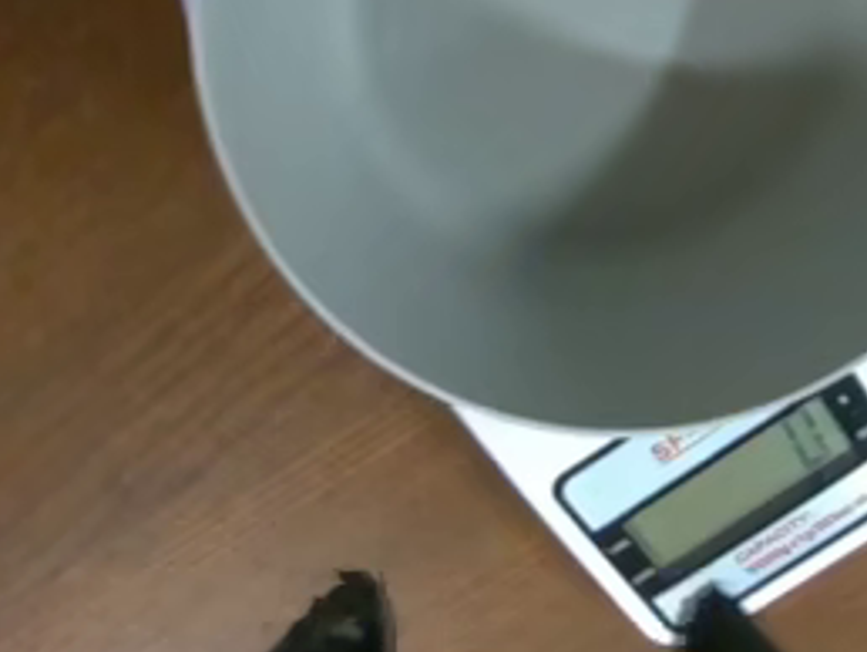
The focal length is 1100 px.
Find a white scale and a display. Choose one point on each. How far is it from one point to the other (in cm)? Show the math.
White scale: pixel (727, 505), depth: about 24.5 cm
Display: pixel (801, 441), depth: about 24.2 cm
Difference across the image: about 2.2 cm
Depth difference = 24.5 - 24.2 = 0.3 cm
Straight-line distance = sqrt(difference across the image^2 + depth difference^2) = sqrt(2.2^2 + 0.3^2) = 2.2 cm
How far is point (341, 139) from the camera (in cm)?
18.5
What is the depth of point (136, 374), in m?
0.249
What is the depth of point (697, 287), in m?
0.192
